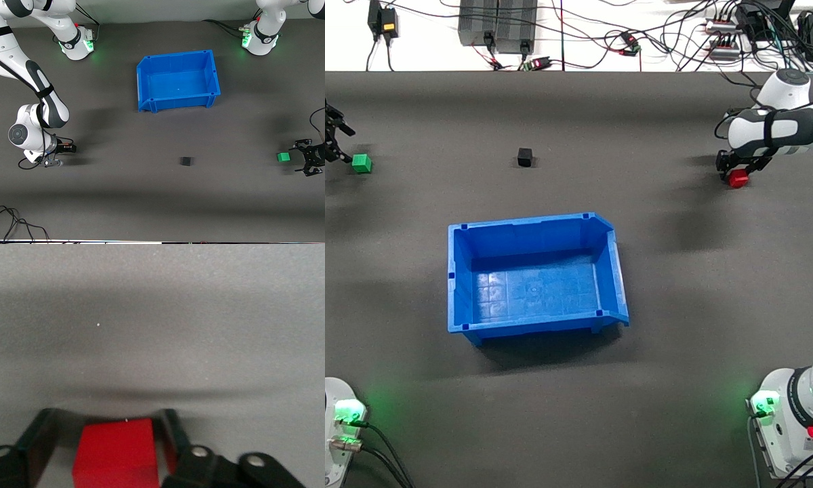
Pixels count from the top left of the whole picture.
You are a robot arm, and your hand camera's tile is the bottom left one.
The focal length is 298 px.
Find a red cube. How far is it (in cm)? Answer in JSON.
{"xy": [113, 462], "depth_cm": 12.1}
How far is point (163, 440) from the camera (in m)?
0.15
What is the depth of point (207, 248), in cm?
13.3
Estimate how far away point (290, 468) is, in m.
0.16
